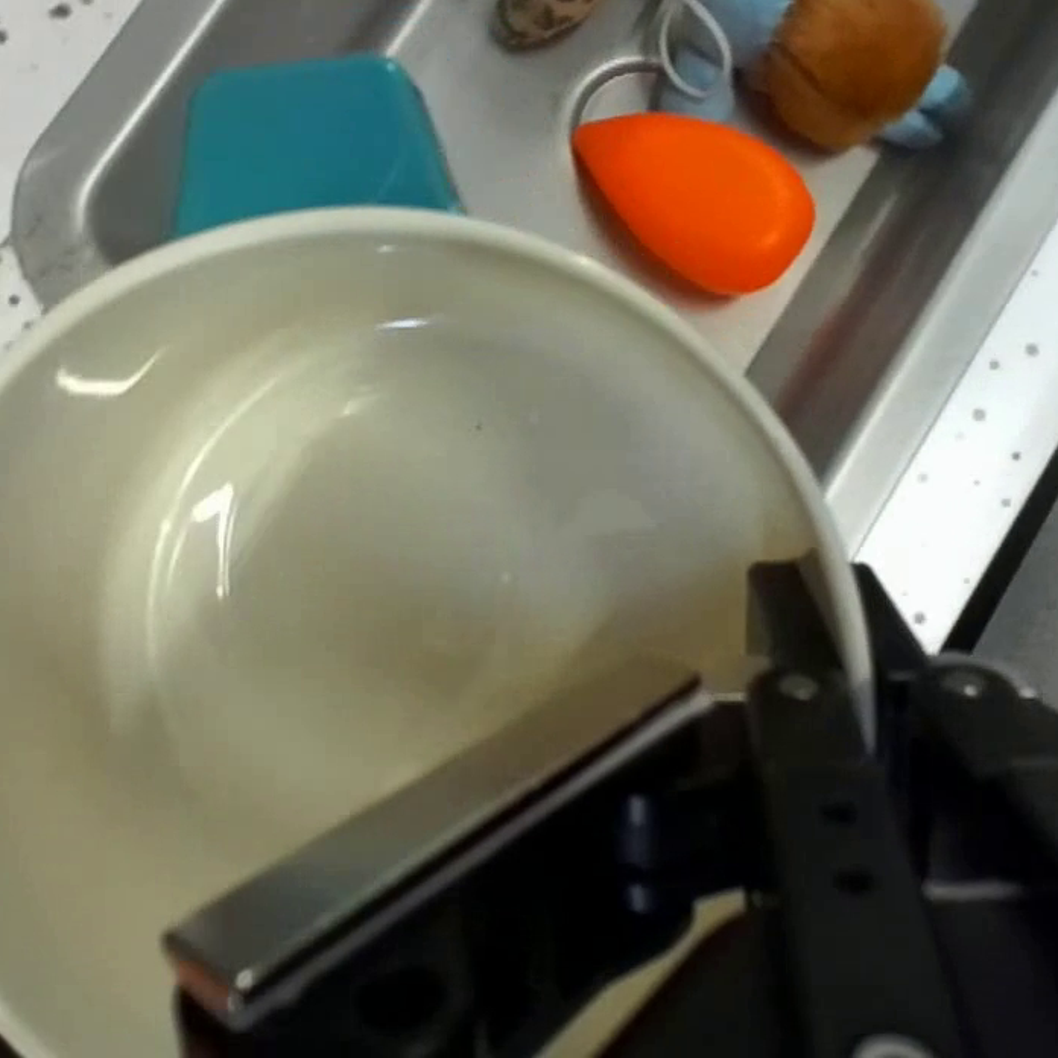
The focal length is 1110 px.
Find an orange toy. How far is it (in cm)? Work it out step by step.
Location: (706, 193)
Opposite edges: (604, 120), (792, 261)
Apparent size = sqrt((792 - 604)^2 + (261 - 120)^2) = 235 px
Actual size ≈ 6.4 cm
Distance = focal length * actual size / apparent size = 1110 * 6.4 / 235 = 30.2 cm
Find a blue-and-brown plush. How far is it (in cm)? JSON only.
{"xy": [833, 29], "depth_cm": 28.0}
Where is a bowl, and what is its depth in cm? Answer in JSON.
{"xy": [361, 478], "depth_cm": 17.2}
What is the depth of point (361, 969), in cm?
8.7
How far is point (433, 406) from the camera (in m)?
0.169
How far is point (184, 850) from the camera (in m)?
0.164
